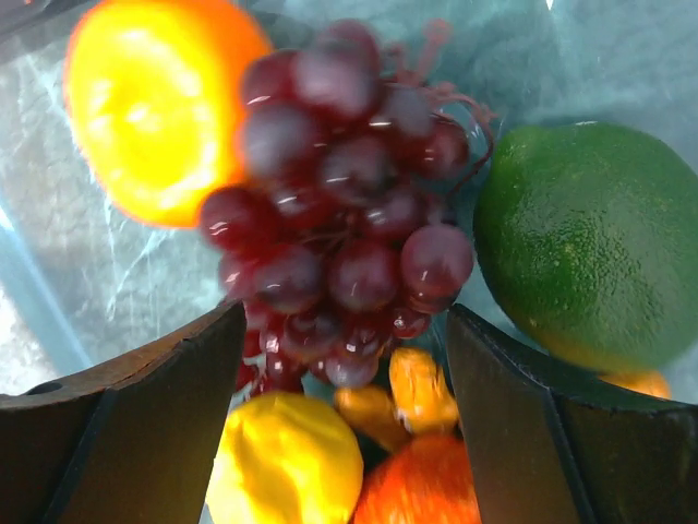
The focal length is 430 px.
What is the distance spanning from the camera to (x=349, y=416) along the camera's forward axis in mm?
179

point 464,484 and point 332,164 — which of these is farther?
point 464,484

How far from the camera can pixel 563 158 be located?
12.4cm

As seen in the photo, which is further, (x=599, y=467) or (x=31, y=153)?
(x=31, y=153)

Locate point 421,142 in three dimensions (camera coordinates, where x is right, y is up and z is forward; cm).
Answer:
(1.9, 3.4, 12.4)

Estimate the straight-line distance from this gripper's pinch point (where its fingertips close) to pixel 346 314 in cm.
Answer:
0.7

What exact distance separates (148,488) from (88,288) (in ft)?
0.735

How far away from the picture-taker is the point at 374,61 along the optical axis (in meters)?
0.122

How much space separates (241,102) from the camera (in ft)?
0.427

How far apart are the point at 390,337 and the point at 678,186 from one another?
96 mm

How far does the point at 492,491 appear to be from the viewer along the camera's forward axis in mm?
98

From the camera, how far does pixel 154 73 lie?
13.5 cm

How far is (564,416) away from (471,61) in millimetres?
137

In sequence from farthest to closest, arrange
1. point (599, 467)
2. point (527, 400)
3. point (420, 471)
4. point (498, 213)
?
1. point (420, 471)
2. point (498, 213)
3. point (527, 400)
4. point (599, 467)

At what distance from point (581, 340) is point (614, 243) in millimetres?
29

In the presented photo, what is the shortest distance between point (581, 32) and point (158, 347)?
0.544 ft

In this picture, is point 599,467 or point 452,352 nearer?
point 599,467

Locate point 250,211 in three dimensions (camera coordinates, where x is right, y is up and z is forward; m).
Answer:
(-0.033, 0.015, 0.131)

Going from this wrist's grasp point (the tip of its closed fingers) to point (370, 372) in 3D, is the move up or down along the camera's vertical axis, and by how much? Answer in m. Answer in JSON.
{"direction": "down", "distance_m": 0.022}

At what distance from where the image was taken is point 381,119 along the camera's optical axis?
0.394ft

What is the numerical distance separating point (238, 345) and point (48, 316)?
22.4 cm

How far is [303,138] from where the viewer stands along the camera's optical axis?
117 mm

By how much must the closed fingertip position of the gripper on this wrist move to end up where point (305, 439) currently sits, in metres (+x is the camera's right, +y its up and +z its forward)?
(-0.014, -0.048, 0.008)

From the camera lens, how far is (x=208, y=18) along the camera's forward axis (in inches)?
5.29

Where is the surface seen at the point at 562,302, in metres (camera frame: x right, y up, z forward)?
(0.060, -0.013, 0.124)

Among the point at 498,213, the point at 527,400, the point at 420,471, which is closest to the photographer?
the point at 527,400

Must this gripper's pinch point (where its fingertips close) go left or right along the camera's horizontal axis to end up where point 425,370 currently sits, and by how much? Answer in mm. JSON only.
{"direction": "right", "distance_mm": 33}
